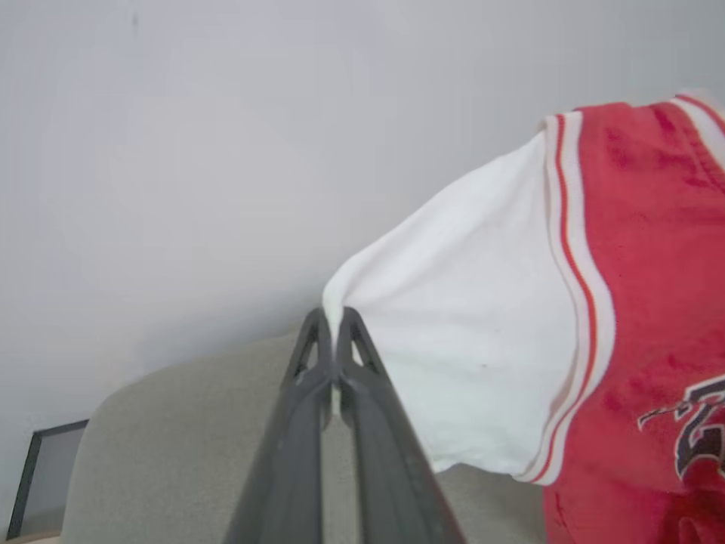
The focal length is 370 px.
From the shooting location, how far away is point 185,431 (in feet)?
1.260

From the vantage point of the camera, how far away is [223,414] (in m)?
0.396

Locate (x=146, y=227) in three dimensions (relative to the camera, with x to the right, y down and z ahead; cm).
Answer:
(-26.6, -5.5, 43.8)

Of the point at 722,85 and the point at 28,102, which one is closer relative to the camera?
the point at 28,102

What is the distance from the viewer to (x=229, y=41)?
1.036 feet

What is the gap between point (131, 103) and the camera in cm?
33.4

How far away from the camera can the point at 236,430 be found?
15.08 inches

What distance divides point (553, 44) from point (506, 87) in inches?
2.29

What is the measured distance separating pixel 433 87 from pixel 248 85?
19.2cm

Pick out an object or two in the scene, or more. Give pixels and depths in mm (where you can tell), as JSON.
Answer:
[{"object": "flat dark-framed panel", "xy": [43, 480]}, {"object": "plain pale grey wall", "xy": [80, 151], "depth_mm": 354}]

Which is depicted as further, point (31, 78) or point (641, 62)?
point (641, 62)

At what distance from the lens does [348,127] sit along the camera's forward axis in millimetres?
404

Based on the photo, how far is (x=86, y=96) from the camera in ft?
1.044

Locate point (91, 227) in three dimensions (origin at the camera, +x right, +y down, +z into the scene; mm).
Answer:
(-324, -52, 416)

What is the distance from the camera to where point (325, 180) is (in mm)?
452

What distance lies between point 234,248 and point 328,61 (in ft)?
0.869

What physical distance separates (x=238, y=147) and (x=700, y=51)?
54.3 centimetres
